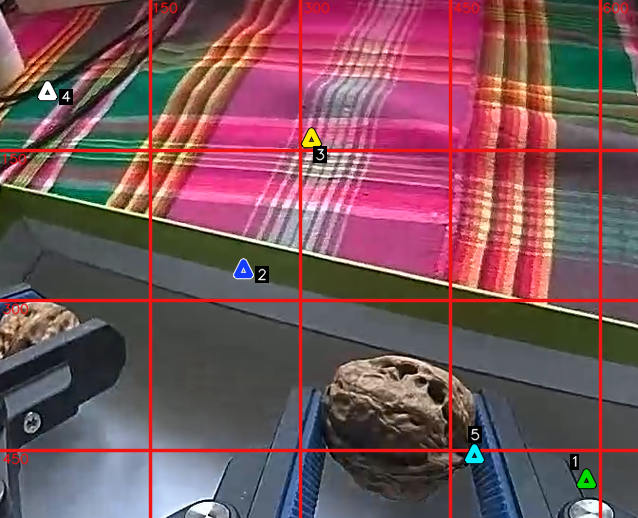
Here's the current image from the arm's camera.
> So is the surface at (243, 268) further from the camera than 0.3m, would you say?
No
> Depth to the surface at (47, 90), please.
0.282m
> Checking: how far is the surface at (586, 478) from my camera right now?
0.120m
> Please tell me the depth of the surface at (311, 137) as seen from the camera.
0.214m
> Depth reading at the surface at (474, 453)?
0.104m
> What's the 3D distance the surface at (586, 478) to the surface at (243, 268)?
0.099m
